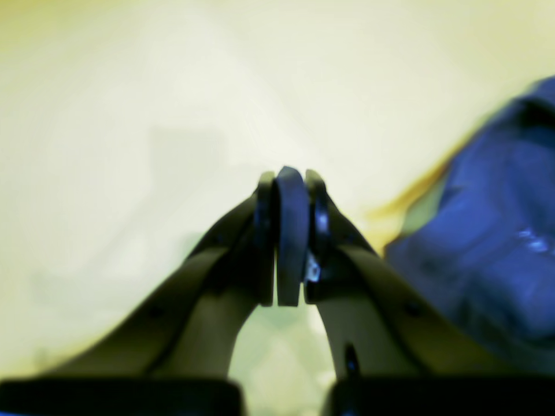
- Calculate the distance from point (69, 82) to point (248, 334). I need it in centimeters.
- 18 centimeters
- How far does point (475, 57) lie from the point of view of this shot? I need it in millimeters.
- 211 millimeters
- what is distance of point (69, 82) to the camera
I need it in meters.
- 0.19 meters
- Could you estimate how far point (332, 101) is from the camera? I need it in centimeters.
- 20 centimeters
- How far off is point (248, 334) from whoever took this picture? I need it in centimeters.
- 18 centimeters
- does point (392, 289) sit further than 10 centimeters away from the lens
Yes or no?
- no
